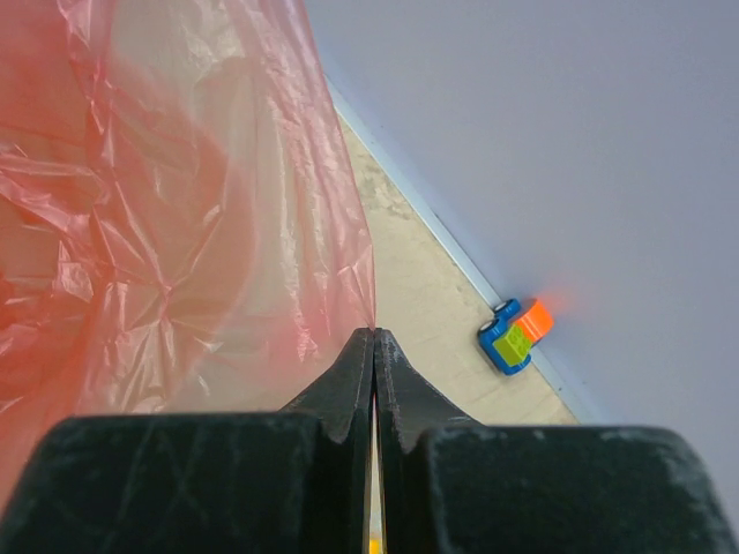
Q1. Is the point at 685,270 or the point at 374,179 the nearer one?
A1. point at 685,270

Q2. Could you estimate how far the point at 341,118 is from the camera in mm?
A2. 526

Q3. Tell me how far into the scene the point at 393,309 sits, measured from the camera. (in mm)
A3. 475

